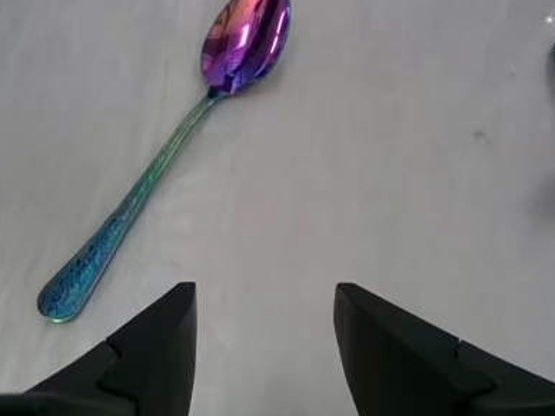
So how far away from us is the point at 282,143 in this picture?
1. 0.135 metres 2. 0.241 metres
2
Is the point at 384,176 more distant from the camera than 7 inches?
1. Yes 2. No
1
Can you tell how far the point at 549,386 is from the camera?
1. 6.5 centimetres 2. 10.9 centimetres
1
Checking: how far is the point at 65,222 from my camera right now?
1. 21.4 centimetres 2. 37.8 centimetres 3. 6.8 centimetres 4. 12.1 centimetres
1
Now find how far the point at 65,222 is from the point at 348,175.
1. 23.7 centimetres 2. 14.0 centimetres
2
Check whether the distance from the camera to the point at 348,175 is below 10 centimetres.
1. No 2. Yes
1
